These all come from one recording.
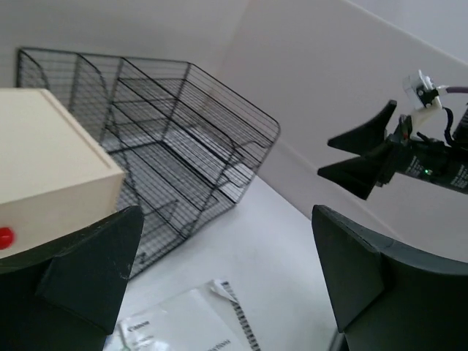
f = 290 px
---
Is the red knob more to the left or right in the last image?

left

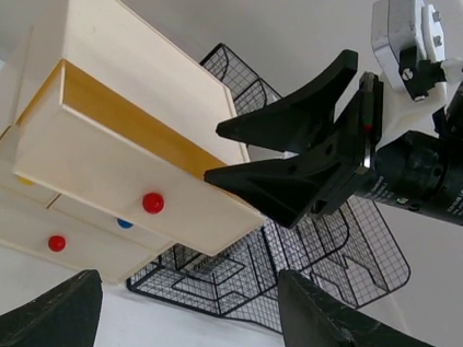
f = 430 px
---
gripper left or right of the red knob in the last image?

right

